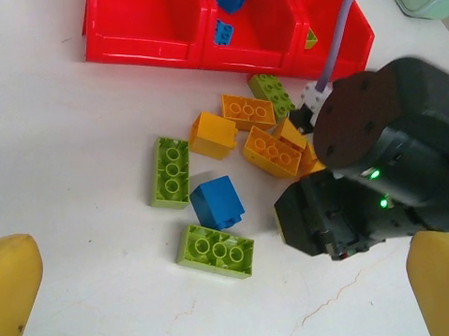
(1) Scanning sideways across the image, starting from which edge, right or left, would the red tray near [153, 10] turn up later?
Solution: right
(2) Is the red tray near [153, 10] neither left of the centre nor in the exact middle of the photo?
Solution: no
